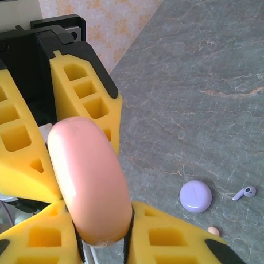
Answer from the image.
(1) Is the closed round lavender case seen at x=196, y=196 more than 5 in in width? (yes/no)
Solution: no
